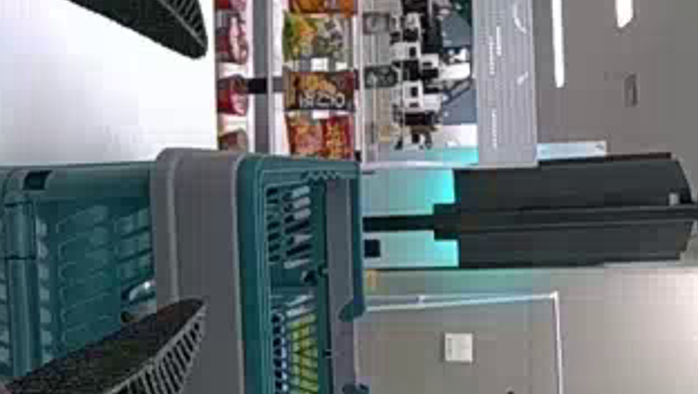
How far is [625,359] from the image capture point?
203.3cm

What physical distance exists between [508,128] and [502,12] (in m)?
0.397

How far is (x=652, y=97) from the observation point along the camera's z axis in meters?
3.374

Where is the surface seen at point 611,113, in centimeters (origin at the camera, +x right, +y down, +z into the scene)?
(239.6, -76.4, 416.1)

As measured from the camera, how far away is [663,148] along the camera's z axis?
10.539 feet

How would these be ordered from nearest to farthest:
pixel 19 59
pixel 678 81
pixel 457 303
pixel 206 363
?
pixel 206 363, pixel 19 59, pixel 457 303, pixel 678 81

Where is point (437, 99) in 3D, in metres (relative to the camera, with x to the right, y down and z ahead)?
(1.431, -1.570, 7.657)

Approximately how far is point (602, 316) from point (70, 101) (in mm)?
2179

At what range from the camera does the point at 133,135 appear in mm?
579

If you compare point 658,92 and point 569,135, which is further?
point 569,135

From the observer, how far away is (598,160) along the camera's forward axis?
1.508m

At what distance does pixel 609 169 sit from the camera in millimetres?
1453

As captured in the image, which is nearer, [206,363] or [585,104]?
[206,363]

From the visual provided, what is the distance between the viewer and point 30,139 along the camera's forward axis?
0.442 m

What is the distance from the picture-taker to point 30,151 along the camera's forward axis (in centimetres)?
44.2

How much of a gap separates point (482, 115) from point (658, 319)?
128.4cm

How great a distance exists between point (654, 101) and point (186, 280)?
3.948m

